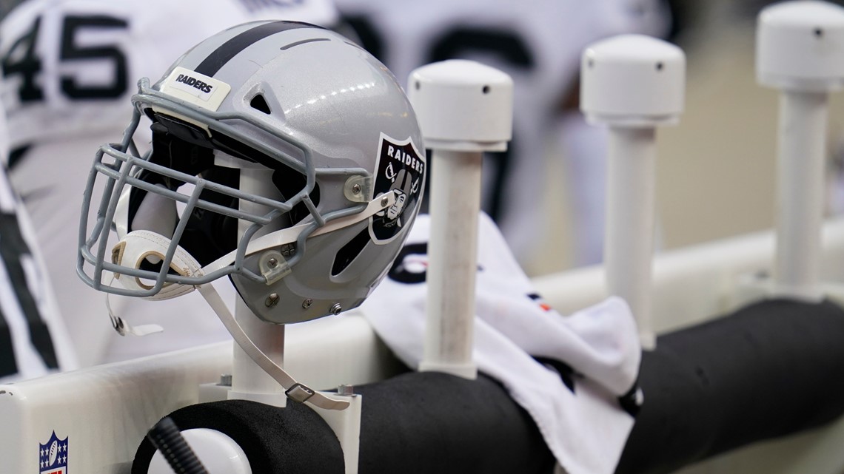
Is the silver football helmet at pixel (260, 175) more than 10 centimeters wide, edge to edge? Yes or no?
Answer: Yes
Looking at this picture, how long is the pirate logo shield at pixel (399, 182) (cm)? Reply in plain English.
Answer: Somewhere around 9 centimeters.
What is the length of the white post at pixel (456, 197) at its widest or tallest, whichever is longer (cm)? Reply in plain English.
Answer: 31 centimeters, roughly.
farther from camera: the chin strap at pixel (190, 265) or the white post cap at pixel (463, 106)? Reply in plain English.
Answer: The white post cap is deeper.
